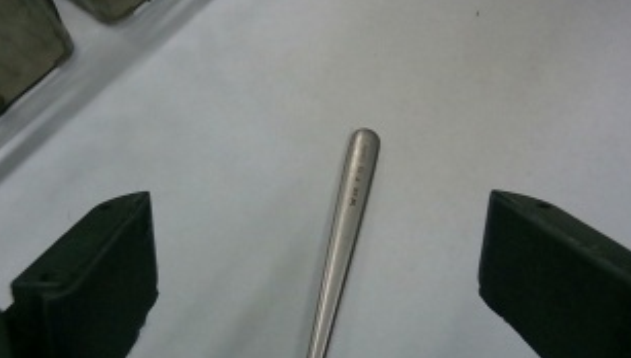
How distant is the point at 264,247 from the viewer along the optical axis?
6.91 inches

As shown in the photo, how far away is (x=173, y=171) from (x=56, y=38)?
7.6 cm

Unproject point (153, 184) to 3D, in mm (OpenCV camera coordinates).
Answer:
(-67, 2, 179)

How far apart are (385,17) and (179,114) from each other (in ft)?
0.380

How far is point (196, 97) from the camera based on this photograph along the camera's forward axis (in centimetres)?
19.8

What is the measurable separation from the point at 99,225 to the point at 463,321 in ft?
0.470

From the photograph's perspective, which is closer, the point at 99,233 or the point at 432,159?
the point at 99,233

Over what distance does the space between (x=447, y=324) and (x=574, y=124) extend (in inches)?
4.67

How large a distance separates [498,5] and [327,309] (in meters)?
0.186

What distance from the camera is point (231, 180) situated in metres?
0.185

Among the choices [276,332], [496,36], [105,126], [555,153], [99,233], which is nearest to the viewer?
[99,233]

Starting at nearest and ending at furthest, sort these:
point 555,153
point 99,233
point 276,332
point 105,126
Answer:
point 99,233 < point 276,332 < point 105,126 < point 555,153

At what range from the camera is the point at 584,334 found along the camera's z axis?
75 millimetres

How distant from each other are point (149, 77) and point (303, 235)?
101 millimetres

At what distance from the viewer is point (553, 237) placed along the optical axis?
8.0 cm

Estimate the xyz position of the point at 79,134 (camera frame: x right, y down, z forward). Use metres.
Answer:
(-0.101, -0.019, 0.183)

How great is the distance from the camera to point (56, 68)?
0.194 metres

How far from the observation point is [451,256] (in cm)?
18.5

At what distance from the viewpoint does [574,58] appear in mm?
238

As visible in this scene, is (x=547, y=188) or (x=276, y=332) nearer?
(x=276, y=332)

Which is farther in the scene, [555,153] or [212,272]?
[555,153]

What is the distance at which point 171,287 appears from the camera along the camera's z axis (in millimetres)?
164

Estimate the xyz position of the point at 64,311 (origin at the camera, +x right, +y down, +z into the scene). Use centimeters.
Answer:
(-3.6, 1.9, 6.1)
